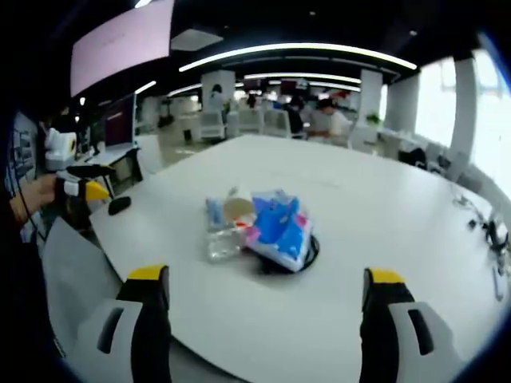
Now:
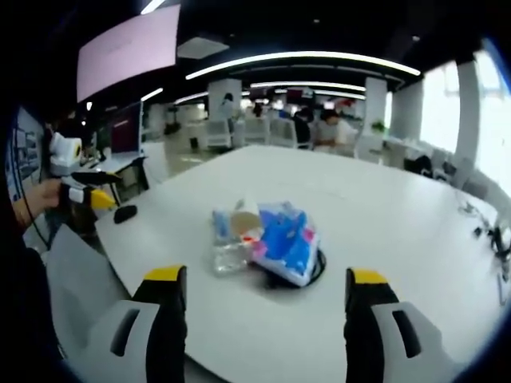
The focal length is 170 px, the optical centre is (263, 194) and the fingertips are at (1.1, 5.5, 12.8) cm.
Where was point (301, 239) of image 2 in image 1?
[293, 224]
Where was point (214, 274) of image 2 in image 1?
[208, 260]
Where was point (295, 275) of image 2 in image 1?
[289, 260]
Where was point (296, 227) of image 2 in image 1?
[289, 212]
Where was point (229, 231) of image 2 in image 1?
[222, 218]
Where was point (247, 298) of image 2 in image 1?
[240, 283]
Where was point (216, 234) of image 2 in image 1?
[210, 221]
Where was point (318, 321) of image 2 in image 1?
[312, 307]
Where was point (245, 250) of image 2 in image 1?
[238, 236]
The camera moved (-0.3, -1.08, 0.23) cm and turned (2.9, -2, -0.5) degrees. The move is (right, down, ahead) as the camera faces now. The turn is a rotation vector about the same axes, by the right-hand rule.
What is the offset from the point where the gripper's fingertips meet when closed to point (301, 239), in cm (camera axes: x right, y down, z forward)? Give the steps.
Match in image 1: (293, 224)
Lens distortion: small
Corrected for the turn = (293, 224) rotated by (-2.9, 2, 0.5) degrees = (299, 233)
Disparity in y = 233 − 239 = -6 px, too small to triangulate
Depth by eye ≈ 28.5 cm
Right of the camera ≈ 6.6 cm
Down from the camera ≈ 7.9 cm
From the fingertips = (right, down, depth) − fingertips = (6.6, 7.9, 28.5) − (1.1, 5.5, 12.8) = (5.5, 2.4, 15.7) cm
Between the fingers? no
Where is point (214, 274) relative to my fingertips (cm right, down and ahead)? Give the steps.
Match in image 1: (208, 260)
Lens distortion: too large to triangulate
Depth by eye ≈ 28.4 cm
Right of the camera ≈ -9.2 cm
Down from the camera ≈ 15.0 cm
From the fingertips = (right, down, depth) − fingertips = (-9.2, 15.0, 28.4) − (1.1, 5.5, 12.8) = (-10.3, 9.5, 15.6) cm
Between the fingers? no
